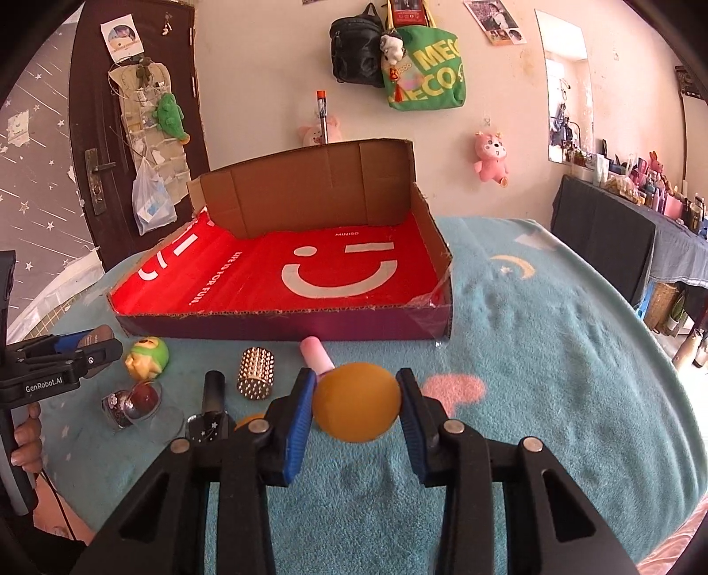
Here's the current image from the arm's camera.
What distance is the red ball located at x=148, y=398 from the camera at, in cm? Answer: The red ball located at x=148, y=398 has a depth from the camera of 16.3 cm.
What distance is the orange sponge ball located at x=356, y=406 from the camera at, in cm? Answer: The orange sponge ball located at x=356, y=406 has a depth from the camera of 10.1 cm.
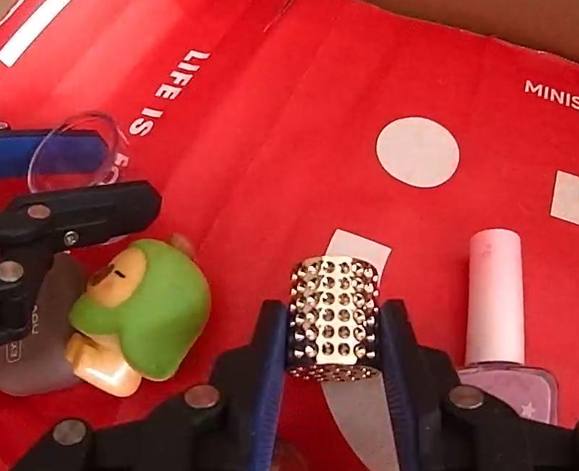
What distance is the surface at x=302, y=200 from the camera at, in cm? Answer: The surface at x=302, y=200 has a depth from the camera of 15.8 cm.
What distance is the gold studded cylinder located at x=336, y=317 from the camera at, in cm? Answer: The gold studded cylinder located at x=336, y=317 has a depth from the camera of 11.1 cm.
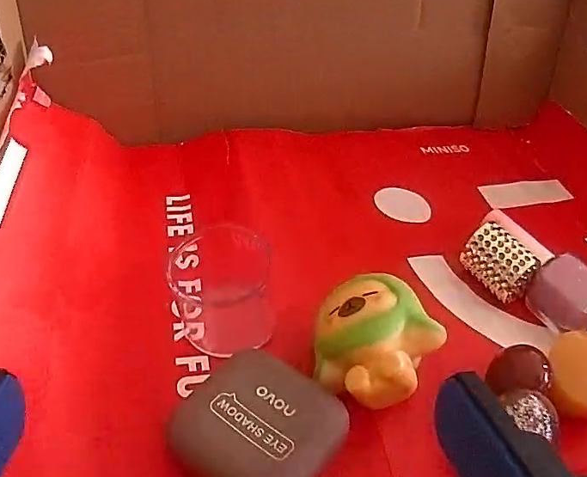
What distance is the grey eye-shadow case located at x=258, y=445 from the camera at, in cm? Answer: The grey eye-shadow case located at x=258, y=445 has a depth from the camera of 15.1 cm.
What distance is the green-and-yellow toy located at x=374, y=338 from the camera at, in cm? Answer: The green-and-yellow toy located at x=374, y=338 has a depth from the camera of 16.6 cm.
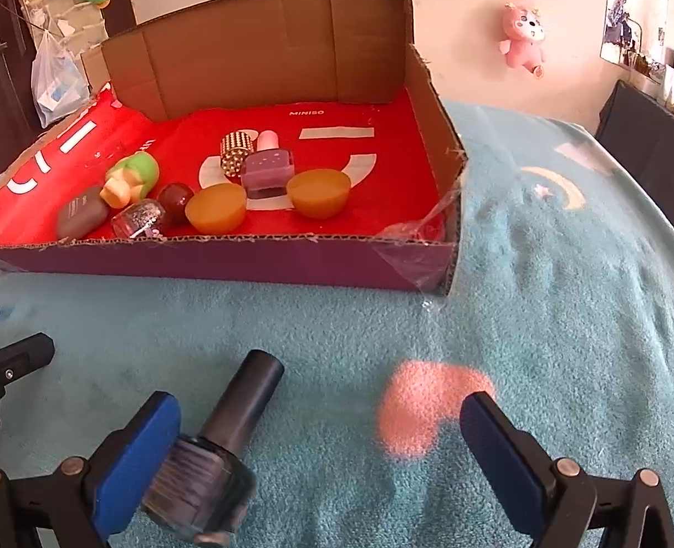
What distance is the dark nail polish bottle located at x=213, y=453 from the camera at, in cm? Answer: The dark nail polish bottle located at x=213, y=453 has a depth from the camera of 9.1 cm.
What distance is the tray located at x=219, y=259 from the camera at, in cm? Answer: The tray located at x=219, y=259 has a depth from the camera of 14.8 cm.
